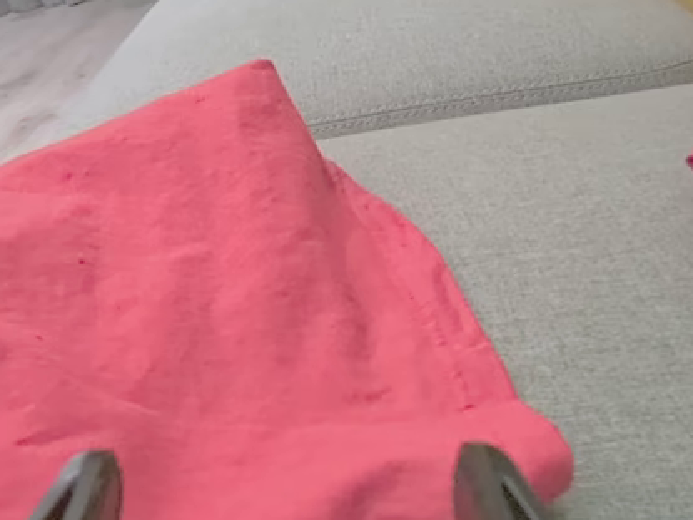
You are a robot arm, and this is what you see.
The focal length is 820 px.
**Would you say pixel <598, 22> is behind pixel <424, 132>, depth-wise, from the camera's view?**
yes

**Would you say pixel <551, 281> is behind pixel <443, 76>, depth-wise, from the camera's view?**
no

**Would you say pixel <413, 106> is behind pixel <663, 97>, depth-wise, from the camera's view?**
yes

**Would you say pixel <570, 4> lies more than 200 centimetres from where the camera is?**
no

**Estimate the true distance between pixel <413, 106> and pixel <443, 76>. A rough figure will do.**
3 centimetres

**How distant is pixel <424, 132> from pixel <570, 4>? A rough figure will do.**
37 centimetres

**Can you measure pixel <551, 281> to pixel <598, 22>? A rough figure will do.**
47 centimetres

